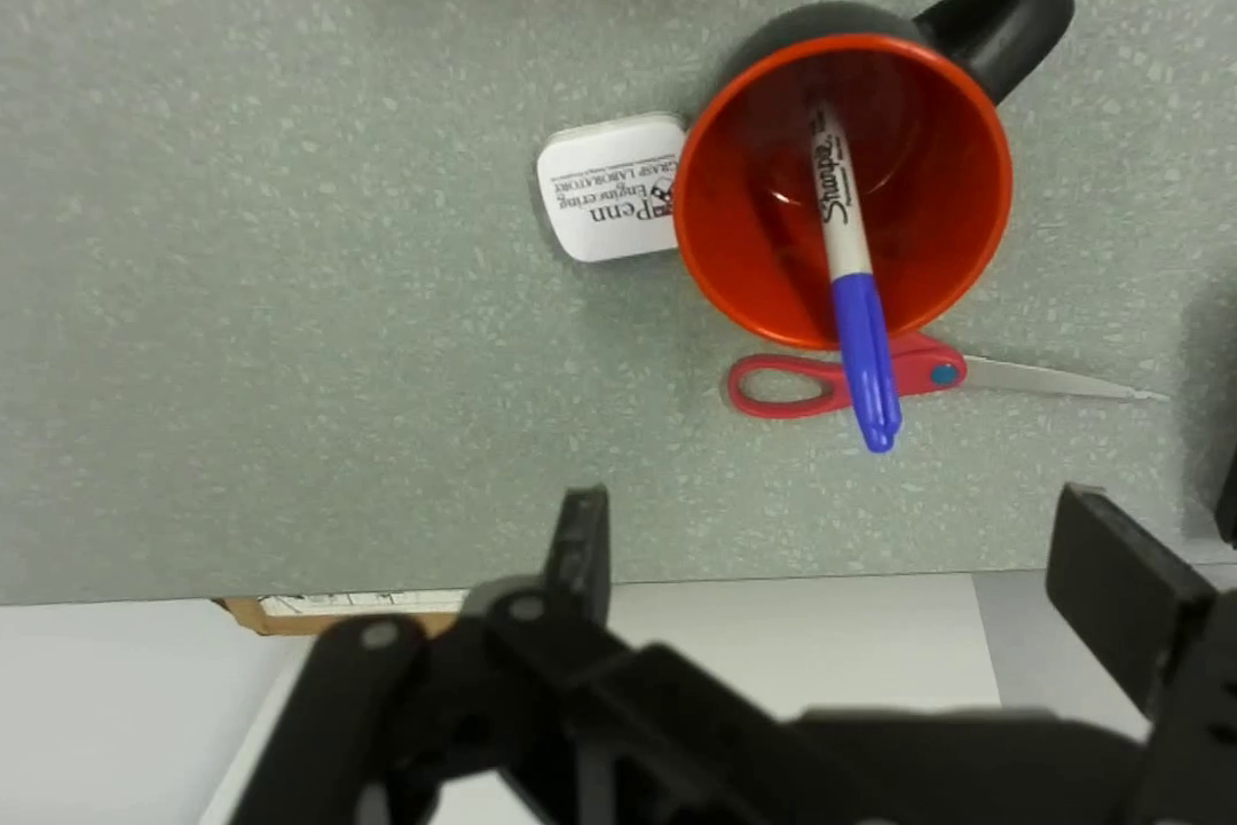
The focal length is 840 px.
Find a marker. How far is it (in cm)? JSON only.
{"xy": [851, 273], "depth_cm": 23.9}
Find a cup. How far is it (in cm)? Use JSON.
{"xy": [928, 207], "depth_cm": 25.9}
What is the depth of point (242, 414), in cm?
41.1
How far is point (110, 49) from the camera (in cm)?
30.8
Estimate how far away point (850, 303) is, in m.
0.24
